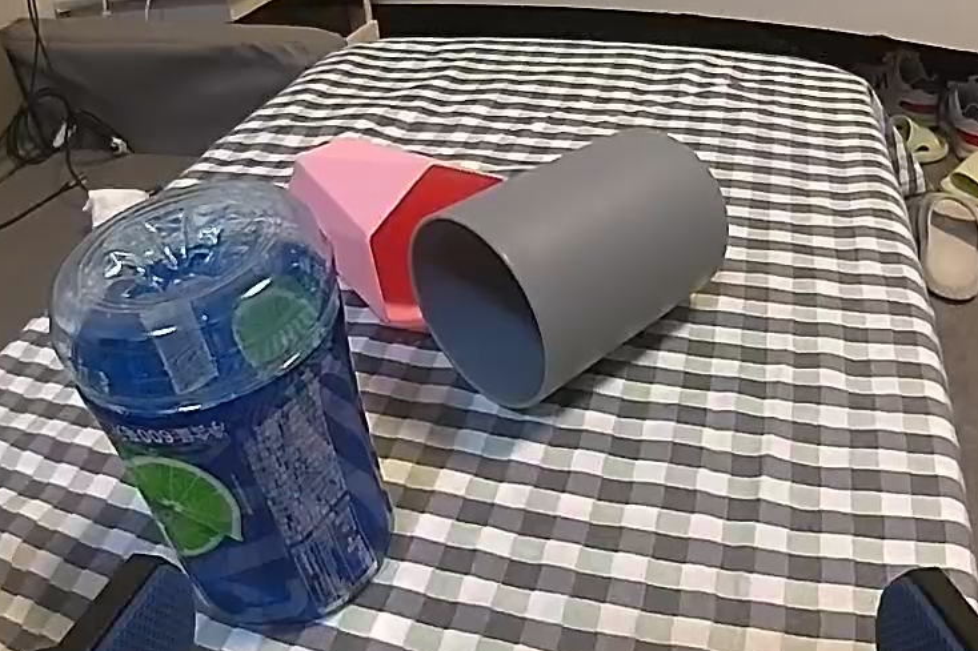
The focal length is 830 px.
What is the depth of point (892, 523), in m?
0.23
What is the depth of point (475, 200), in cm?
26.1
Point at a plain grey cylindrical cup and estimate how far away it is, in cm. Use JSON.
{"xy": [542, 272], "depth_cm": 24.5}
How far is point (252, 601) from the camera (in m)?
0.20
